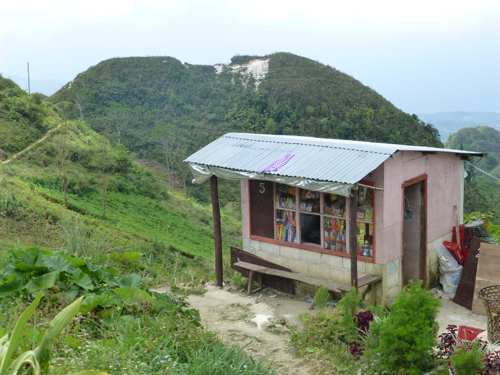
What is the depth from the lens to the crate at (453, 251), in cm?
1450.0
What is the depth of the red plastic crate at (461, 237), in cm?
1475.0
